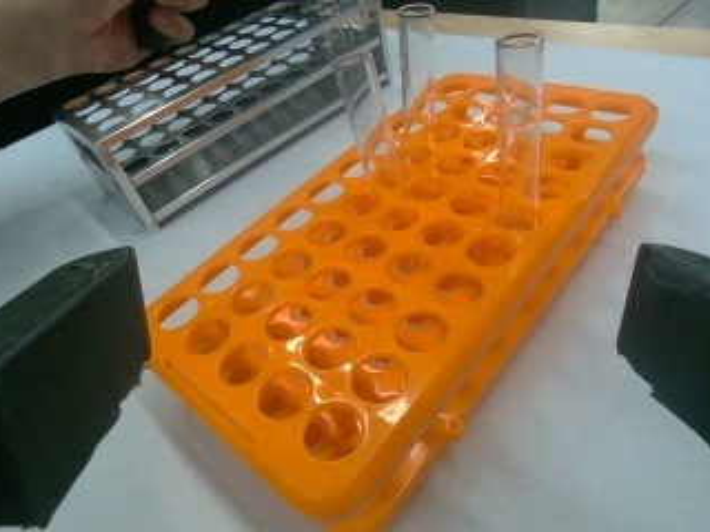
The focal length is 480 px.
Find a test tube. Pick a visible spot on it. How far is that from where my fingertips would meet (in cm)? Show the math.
Where the fingertips would meet: at (385, 293), depth ~ 11.2 cm
Test tube: at (520, 49), depth ~ 15.3 cm
Ahead = object depth - fingertip depth = 15.3 - 11.2 = 4.1 cm
Right of the fingertips ~ 4.6 cm
Down from the fingertips ~ -7.6 cm
Total distance = sqrt(ahead**2 + right**2 + down**2) = sqrt(4.1**2 + 4.6**2 + (-7.6)**2) = 9.8 cm
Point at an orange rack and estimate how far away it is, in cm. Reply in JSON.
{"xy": [342, 326], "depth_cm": 17.3}
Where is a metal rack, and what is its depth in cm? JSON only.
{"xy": [196, 114], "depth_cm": 34.3}
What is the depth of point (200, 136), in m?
0.33
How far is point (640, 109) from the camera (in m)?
0.23
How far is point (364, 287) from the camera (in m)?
0.18
